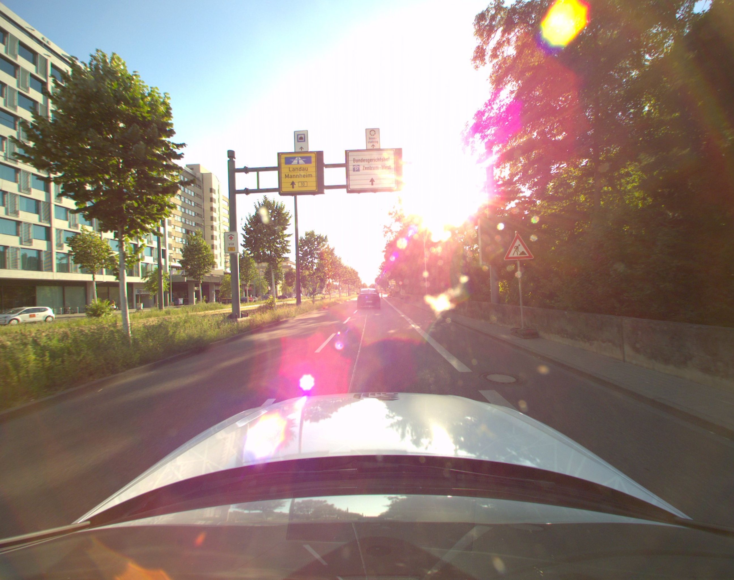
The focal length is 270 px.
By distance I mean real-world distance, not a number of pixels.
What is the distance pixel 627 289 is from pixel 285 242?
630 inches

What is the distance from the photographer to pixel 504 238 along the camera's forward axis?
11257 mm

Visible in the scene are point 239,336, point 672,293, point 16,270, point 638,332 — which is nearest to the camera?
point 638,332

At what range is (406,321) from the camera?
13.2m

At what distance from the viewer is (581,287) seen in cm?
705

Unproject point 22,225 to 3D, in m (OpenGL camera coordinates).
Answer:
(-37.79, 6.69, -29.71)

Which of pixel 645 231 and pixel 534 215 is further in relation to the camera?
pixel 534 215

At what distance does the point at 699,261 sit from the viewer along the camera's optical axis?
17.3ft

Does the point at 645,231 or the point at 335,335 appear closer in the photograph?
the point at 645,231

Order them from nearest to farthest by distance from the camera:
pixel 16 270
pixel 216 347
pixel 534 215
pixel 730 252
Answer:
1. pixel 730 252
2. pixel 216 347
3. pixel 534 215
4. pixel 16 270

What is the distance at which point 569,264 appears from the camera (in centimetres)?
773

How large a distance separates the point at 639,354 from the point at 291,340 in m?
8.10

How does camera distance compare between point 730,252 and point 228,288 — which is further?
point 228,288

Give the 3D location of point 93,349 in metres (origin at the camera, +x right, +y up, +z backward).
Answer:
(-5.28, -1.14, -5.21)

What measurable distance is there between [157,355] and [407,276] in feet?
122

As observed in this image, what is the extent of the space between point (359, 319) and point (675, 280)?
11523 mm

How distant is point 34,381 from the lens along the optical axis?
419 centimetres

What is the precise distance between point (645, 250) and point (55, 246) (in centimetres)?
5099

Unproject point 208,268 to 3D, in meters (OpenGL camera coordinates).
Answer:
(-16.27, 1.94, -27.38)

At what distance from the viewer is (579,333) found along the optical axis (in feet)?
19.8

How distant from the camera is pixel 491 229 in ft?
37.1

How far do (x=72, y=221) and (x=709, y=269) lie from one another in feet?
176

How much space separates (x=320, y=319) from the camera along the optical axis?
15124 millimetres
